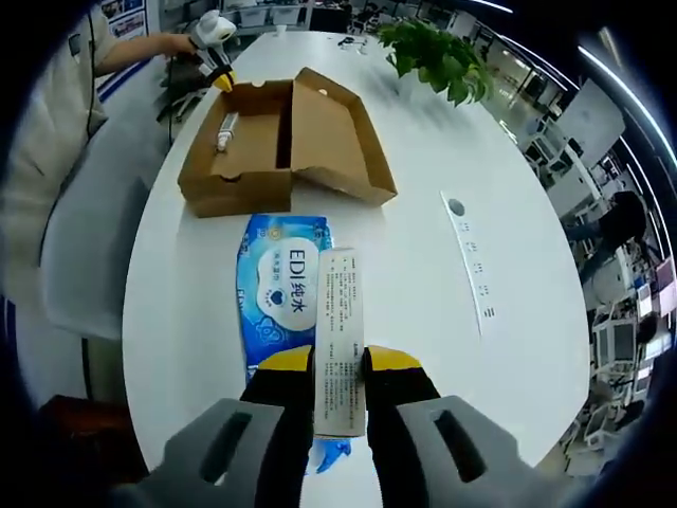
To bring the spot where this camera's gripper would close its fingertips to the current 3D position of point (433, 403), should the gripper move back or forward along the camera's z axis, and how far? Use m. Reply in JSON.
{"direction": "back", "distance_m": 0.071}

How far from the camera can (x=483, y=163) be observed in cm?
50.3

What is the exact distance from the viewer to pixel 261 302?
23.2cm

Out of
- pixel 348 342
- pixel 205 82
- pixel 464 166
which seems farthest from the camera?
pixel 205 82

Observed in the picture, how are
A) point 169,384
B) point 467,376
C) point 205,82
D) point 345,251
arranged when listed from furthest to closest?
point 205,82 → point 467,376 → point 169,384 → point 345,251

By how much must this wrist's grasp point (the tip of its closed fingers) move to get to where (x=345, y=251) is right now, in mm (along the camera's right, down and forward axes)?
(-7, -55, 17)

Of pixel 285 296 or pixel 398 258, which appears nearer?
pixel 285 296

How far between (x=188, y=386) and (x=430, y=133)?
720 millimetres

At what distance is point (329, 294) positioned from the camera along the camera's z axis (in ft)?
0.424

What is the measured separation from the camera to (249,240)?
26.0cm

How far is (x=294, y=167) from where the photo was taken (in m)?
0.253

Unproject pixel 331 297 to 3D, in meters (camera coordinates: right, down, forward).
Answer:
(-0.004, 0.028, 0.128)

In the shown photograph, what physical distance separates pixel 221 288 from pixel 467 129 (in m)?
0.805

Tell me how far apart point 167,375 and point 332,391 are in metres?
0.263

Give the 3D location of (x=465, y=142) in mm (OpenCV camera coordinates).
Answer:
(378, -322, 532)

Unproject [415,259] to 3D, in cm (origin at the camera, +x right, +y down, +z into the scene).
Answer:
(11.7, 1.5, 32.9)

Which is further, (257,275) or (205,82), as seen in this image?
(205,82)

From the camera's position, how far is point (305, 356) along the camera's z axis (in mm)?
99

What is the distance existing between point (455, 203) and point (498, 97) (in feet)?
17.541

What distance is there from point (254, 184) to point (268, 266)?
0.104 meters

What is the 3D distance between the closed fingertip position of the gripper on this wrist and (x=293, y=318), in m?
0.122

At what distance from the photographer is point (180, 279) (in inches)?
10.00

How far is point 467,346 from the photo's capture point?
0.282m

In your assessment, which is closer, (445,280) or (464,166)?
(445,280)

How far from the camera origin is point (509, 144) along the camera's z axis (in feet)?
2.099

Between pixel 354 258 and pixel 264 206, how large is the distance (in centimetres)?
20.9

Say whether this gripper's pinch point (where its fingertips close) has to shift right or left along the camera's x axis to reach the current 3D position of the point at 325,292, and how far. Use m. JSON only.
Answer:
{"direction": "left", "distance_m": 0.020}
